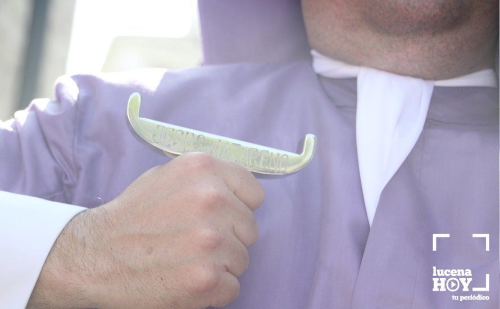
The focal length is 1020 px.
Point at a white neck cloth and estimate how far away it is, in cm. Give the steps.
Position in the image: (388, 117)
Edge pixels: (368, 220), (408, 77)
Apparent size = sqrt((408 - 368)**2 + (220 - 77)**2) = 148 px
Real size ~ 11.0 cm
Distance from the camera = focal length * real size / apparent size = 1020 * 11.0 / 148 = 75.8 cm
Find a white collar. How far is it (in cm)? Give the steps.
Position in the image: (353, 71)
Edge pixels: (312, 64), (496, 81)
Apparent size = sqrt((496 - 312)**2 + (81 - 64)**2) = 185 px
Real size ~ 14.6 cm
Distance from the camera = focal length * real size / apparent size = 1020 * 14.6 / 185 = 80.5 cm
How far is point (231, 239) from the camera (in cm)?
63.1
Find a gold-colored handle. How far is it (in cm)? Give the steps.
Position in the image: (218, 145)
Edge pixels: (130, 123), (305, 163)
Apparent size = sqrt((305 - 130)**2 + (163 - 123)**2) = 180 px
Real size ~ 11.4 cm
Distance from the camera = focal length * real size / apparent size = 1020 * 11.4 / 180 = 64.6 cm
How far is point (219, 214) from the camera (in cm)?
63.1
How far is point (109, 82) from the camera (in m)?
0.782
